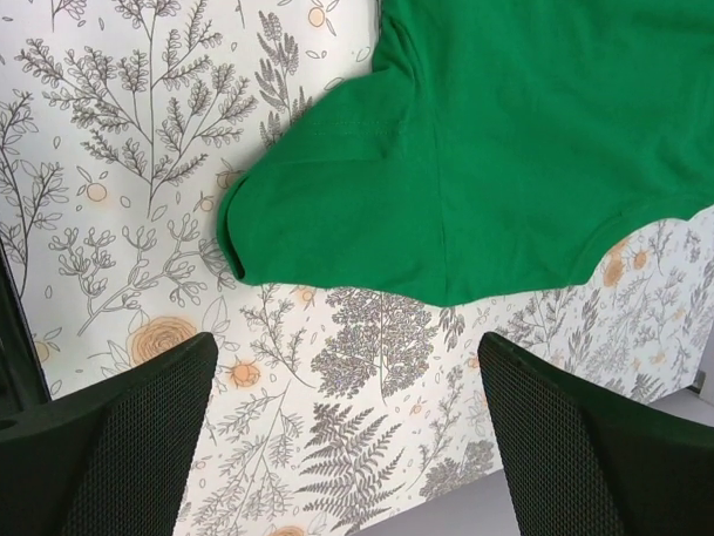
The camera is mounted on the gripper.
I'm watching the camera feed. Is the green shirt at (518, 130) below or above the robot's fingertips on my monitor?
above
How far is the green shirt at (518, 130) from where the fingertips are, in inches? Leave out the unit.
9.8
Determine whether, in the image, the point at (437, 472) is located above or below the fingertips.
below
